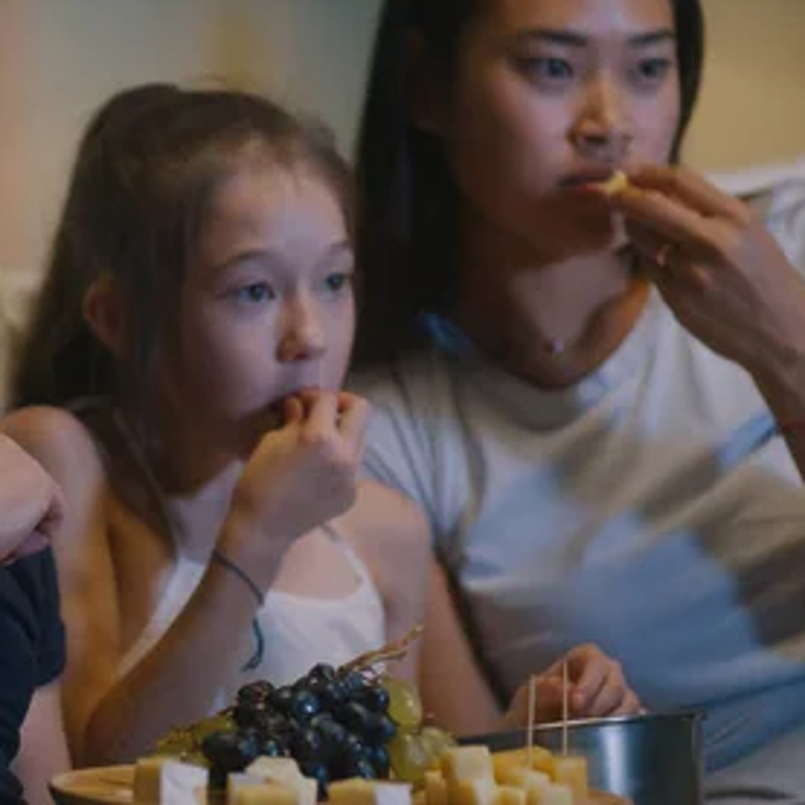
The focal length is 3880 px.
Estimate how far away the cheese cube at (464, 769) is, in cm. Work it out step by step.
Edges: (440, 766), (493, 766)
Actual span ~ 2.6 cm
Span in the image = 493 - 440 = 53 px
Distance from the camera = focal length * actual span / span in the image = 3880 * 2.6 / 53 = 190.3 cm
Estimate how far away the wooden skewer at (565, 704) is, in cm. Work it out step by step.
Edges: (566, 658), (564, 755)
Actual span ~ 5.4 cm
Span in the image = sqrt((566 - 564)**2 + (755 - 658)**2) = 97 px
Distance from the camera = focal length * actual span / span in the image = 3880 * 5.4 / 97 = 216.0 cm
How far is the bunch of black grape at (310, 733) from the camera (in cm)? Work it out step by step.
Edges: (204, 739), (396, 735)
Actual span ~ 9.6 cm
Span in the image = sqrt((396 - 204)**2 + (739 - 735)**2) = 192 px
Distance from the camera = focal length * actual span / span in the image = 3880 * 9.6 / 192 = 194.0 cm
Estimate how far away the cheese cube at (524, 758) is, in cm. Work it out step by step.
Edges: (492, 757), (555, 760)
Actual span ~ 3.1 cm
Span in the image = sqrt((555 - 492)**2 + (760 - 757)**2) = 63 px
Distance from the camera = focal length * actual span / span in the image = 3880 * 3.1 / 63 = 190.9 cm
